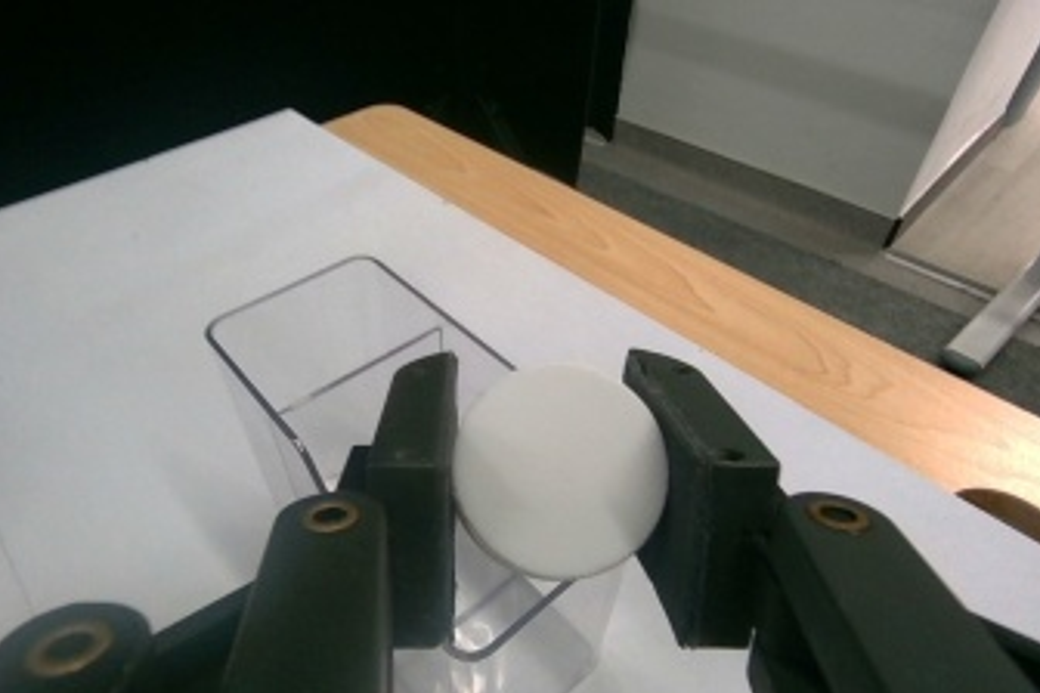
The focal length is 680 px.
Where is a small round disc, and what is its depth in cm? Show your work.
Pixel: (561, 474)
Edges: (560, 366), (560, 576)
Size in pixels = 576 - 366 = 210 px
Physical size: about 2.7 cm
Distance = focal length * physical size / size in pixels = 680 * 2.7 / 210 = 8.7 cm
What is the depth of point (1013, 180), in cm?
165.1
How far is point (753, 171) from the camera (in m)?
1.602
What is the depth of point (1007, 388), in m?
1.173
